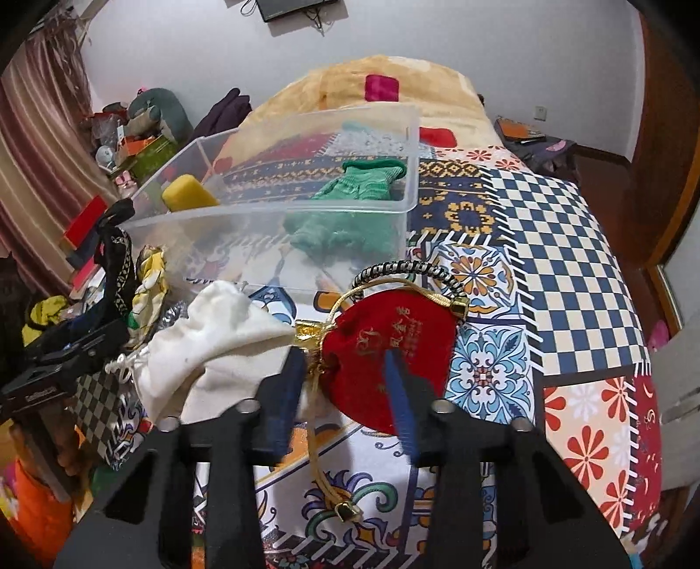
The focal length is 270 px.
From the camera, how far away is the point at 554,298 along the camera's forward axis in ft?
0.467

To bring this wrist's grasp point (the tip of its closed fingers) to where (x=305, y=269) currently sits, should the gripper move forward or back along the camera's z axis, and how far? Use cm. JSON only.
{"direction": "forward", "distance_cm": 3.3}

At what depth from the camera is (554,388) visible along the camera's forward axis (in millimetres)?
111

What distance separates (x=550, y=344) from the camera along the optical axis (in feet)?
0.415

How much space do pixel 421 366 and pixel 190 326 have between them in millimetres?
129

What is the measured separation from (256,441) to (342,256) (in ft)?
0.334

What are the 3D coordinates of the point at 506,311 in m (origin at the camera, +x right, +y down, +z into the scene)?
(0.102, 0.013, 0.146)

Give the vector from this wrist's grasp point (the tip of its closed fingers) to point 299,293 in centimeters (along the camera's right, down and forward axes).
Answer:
(-3.0, -3.5, 5.3)

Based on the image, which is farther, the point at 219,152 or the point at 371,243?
the point at 219,152

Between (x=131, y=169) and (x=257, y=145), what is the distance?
1.554 meters

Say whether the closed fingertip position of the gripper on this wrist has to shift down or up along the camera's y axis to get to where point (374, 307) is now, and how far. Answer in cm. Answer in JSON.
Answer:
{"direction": "up", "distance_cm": 2.8}

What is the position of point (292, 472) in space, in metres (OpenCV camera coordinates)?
(-0.025, 0.092, 0.113)

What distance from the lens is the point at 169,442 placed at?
5.5cm

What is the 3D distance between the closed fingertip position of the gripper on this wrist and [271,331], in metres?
0.044

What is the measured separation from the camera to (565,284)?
146 millimetres

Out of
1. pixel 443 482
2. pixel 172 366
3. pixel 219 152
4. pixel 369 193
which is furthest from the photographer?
pixel 219 152

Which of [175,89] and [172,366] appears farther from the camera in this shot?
[175,89]

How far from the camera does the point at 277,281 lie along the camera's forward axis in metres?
0.182

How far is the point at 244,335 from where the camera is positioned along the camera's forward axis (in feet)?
0.442

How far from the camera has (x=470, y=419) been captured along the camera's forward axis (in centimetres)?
6.7

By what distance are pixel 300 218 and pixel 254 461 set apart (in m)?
0.102

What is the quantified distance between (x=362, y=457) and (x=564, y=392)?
12.0cm

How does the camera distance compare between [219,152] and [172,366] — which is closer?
[172,366]

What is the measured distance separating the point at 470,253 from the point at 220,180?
301mm

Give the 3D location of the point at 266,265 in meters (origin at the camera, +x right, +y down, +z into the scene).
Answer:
(-0.048, -0.016, 0.168)

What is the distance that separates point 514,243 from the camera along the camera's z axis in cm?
17.5

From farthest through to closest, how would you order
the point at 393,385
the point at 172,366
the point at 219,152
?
the point at 219,152, the point at 172,366, the point at 393,385
